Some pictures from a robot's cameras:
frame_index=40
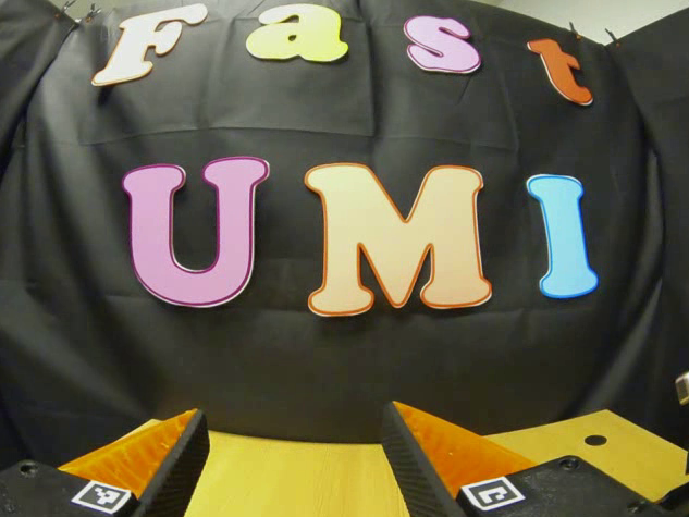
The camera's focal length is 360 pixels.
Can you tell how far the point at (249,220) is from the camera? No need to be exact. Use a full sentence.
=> The point at (249,220) sits 0.58 m from the camera.
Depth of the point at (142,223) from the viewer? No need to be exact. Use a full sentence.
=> The image puts the point at (142,223) at a depth of 0.57 m.
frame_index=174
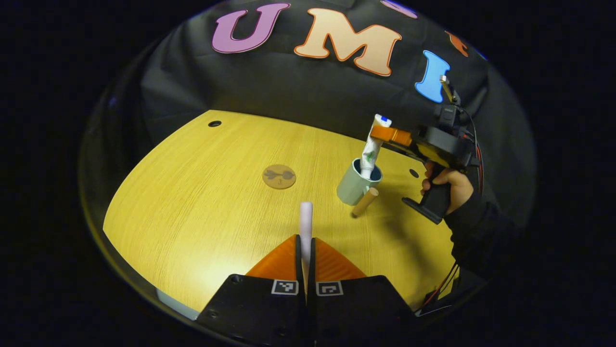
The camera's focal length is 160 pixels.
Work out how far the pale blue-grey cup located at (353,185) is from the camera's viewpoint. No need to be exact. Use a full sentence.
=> The pale blue-grey cup located at (353,185) has a depth from the camera of 0.34 m.
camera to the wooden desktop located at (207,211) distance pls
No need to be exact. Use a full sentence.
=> The depth of the wooden desktop located at (207,211) is 0.27 m.
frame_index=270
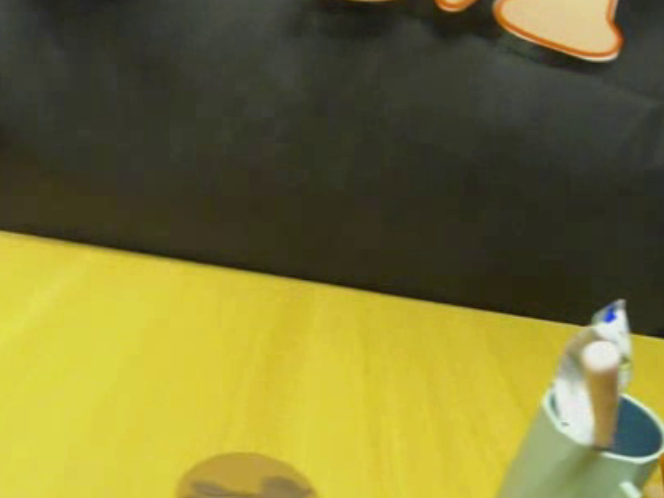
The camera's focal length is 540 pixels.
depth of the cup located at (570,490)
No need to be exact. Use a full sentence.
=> The cup located at (570,490) sits 0.23 m from the camera.
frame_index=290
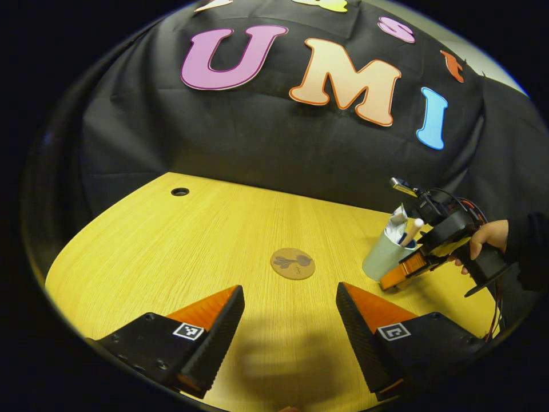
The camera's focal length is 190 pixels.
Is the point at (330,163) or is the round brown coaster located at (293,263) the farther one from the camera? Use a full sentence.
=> Between the point at (330,163) and the round brown coaster located at (293,263), the greater distance from the camera belongs to the point at (330,163).
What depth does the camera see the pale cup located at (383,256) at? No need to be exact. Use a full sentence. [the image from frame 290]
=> The pale cup located at (383,256) lies at roughly 0.29 m from the camera.
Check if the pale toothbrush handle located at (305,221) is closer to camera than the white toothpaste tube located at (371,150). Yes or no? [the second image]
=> Yes
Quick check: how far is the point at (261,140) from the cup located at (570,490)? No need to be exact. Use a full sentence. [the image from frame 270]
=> Taking depth into account, the point at (261,140) and the cup located at (570,490) are 0.45 m apart.
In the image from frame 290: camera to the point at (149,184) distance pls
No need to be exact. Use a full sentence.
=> The camera sees the point at (149,184) at a depth of 0.46 m.
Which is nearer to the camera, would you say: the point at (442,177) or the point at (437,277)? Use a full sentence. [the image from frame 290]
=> Checking the point at (442,177) against the point at (437,277), the one with less depth is the point at (437,277).
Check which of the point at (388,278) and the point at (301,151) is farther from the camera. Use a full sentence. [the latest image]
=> For the point at (388,278) versus the point at (301,151), the deeper object is the point at (301,151).
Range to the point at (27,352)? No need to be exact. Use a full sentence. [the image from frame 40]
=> Looking through the camera, the point at (27,352) is about 0.54 m away.
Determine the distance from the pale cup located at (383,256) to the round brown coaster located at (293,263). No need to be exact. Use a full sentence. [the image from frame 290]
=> Between the pale cup located at (383,256) and the round brown coaster located at (293,263), the distance is 0.18 m.
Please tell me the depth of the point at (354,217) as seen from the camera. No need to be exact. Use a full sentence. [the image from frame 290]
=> The camera is separated from the point at (354,217) by 0.58 m.
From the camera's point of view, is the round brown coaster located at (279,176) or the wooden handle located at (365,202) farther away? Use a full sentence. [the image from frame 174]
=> Comparing how far the wooden handle located at (365,202) and the round brown coaster located at (279,176) are from the camera, the farther is the round brown coaster.
